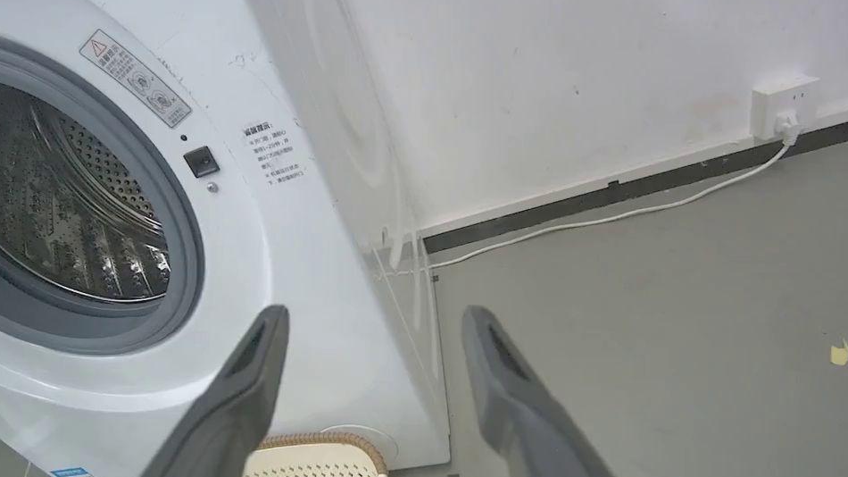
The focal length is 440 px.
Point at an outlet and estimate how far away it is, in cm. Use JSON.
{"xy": [783, 95], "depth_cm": 71.6}
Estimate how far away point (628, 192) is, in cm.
85.2
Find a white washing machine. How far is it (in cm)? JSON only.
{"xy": [97, 171], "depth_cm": 62.2}
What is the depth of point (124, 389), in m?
0.543
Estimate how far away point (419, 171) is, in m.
0.870
